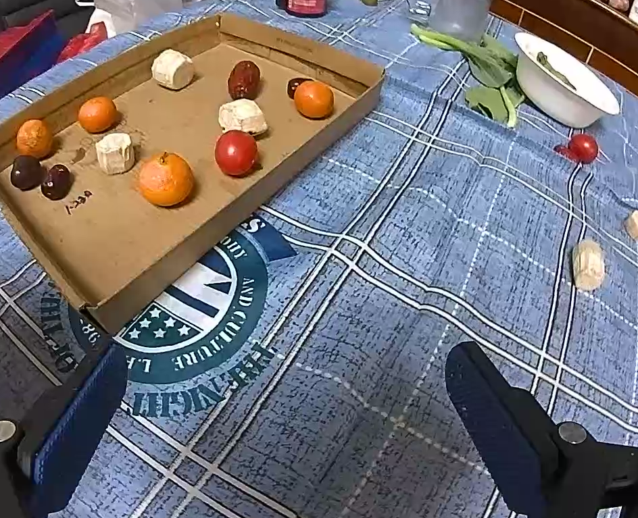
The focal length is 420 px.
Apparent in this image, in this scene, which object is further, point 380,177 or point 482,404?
point 380,177

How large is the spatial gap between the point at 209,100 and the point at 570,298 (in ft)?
1.10

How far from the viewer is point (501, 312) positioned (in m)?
0.25

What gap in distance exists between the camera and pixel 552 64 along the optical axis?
0.42 m

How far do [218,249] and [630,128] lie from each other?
0.56 m

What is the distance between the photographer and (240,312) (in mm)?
222

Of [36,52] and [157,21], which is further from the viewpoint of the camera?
[36,52]

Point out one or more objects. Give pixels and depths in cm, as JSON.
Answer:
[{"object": "cardboard tray", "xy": [184, 260], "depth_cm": 22.5}, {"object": "tomato", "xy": [582, 146], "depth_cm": 35.2}, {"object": "tabletop", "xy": [359, 435], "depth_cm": 19.4}]

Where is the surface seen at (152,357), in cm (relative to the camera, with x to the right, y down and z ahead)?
(-8.7, 5.4, 20.3)

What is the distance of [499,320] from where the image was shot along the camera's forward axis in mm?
245

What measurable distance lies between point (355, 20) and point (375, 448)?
502mm

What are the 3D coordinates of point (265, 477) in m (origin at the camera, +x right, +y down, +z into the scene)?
(-0.023, 0.104, 0.175)

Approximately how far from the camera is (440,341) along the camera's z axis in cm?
23.0

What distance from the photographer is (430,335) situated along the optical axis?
0.23m

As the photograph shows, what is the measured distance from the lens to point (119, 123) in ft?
1.00

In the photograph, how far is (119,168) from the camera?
0.875ft

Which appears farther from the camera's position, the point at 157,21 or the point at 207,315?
the point at 157,21
